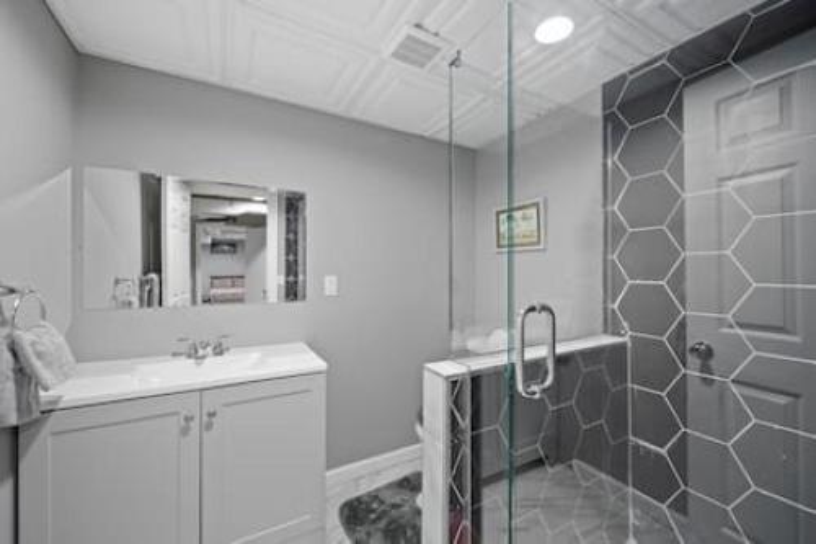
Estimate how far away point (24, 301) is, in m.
0.991
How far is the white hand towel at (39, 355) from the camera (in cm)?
99.7
